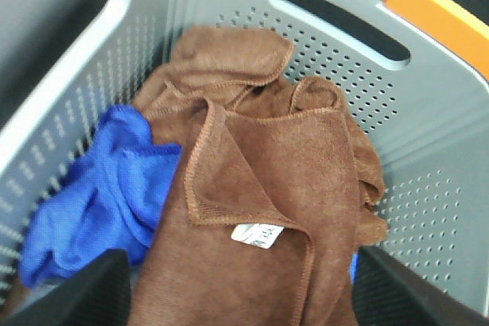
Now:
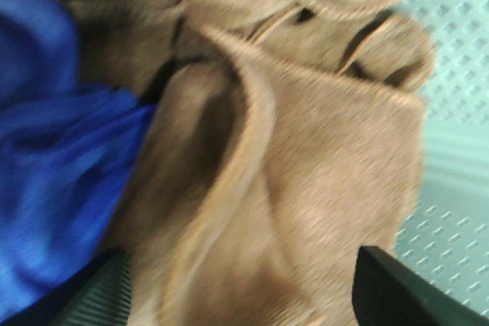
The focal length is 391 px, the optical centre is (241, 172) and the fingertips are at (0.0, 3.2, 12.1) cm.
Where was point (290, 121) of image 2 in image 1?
[268, 146]
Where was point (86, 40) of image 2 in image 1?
[152, 129]
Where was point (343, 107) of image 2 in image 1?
[295, 128]
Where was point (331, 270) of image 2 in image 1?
[322, 223]
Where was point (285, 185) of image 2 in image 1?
[277, 179]
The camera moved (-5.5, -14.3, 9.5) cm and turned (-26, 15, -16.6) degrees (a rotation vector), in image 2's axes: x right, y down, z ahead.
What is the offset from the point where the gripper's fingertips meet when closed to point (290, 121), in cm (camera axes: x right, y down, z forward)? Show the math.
In image 1: (268, 146)
Lens distortion: small
Without the rotation = (268, 146) rotated by (26, -15, 16.6) degrees = (197, -58)
Parallax in y = -58 − 121 = -179 px
Pixels from centre = -58 − 172 = -230 px
Depth = (focal length × move down − pixels from centre × move ahead) ÷ parallax = (391 × (-14.3) − (-230) × 9.5) ÷ (-179) = (-5591.3 − (-2185)) ÷ (-179) = -3406.3 ÷ (-179) = 19.0 cm
Right of the camera = (x − centre x) × depth ÷ focal length = (290 − 241) × 19.0 ÷ 391 = 2.4 cm
Down from the camera = (y − centre y) × depth ÷ focal length = (121 − 172) × 19.0 ÷ 391 = -2.5 cm
From the fingertips = (right, down, depth) − fingertips = (2.4, -2.5, 19.0) − (0.0, 3.2, 12.1) = (2.4, -5.7, 6.9) cm
If I closed now, would that point be between the fingertips? no
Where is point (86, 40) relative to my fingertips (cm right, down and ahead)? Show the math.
In image 1: (152, 129)
Lens distortion: small
Without the rotation = (152, 129) rotated by (26, -15, 16.6) degrees = (56, -143)
Parallax in y = -143 − 40 = -183 px
Pixels from centre = -143 − 172 = -315 px
Depth = (focal length × move down − pixels from centre × move ahead) ÷ parallax = (391 × (-14.3) − (-315) × 9.5) ÷ (-183) = (-5591.3 − (-2992.5)) ÷ (-183) = -2598.8 ÷ (-183) = 14.2 cm
Right of the camera = (x − centre x) × depth ÷ focal length = (86 − 241) × 14.2 ÷ 391 = -5.6 cm
Down from the camera = (y − centre y) × depth ÷ focal length = (40 − 172) × 14.2 ÷ 391 = -4.8 cm
From the fingertips = (right, down, depth) − fingertips = (-5.6, -4.8, 14.2) − (0.0, 3.2, 12.1) = (-5.6, -8.0, 2.1) cm
If I closed now, would that point be between the fingertips? no
